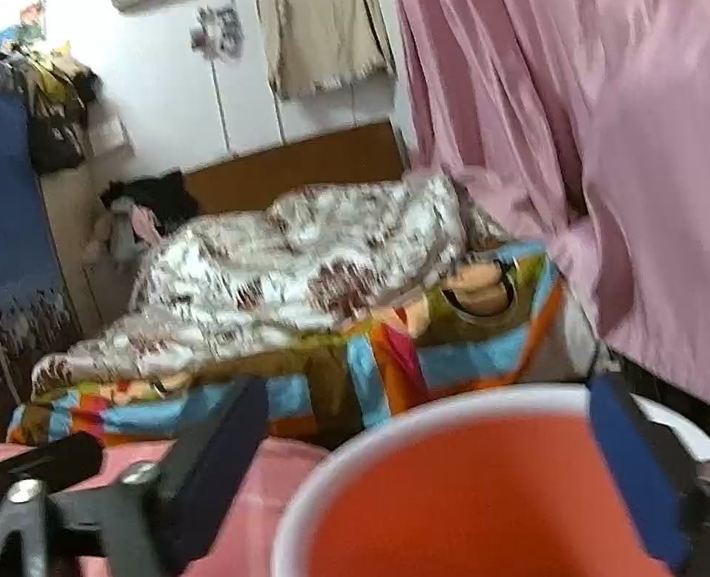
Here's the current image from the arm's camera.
more remote of pixel <461, 195> and the orange bucket @ <432, 498> = Pixel <461, 195>
pixel <686, 13> z-depth = 315 mm
pixel <670, 81>-to-pixel <685, 295> depth gap = 67 mm
pixel <625, 147> observed depth = 431 mm
pixel <349, 220> camera depth = 1459 mm
camera range to pixel <376, 1> = 2328 mm
the orange bucket @ <432, 498>–pixel <349, 220> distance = 1194 mm
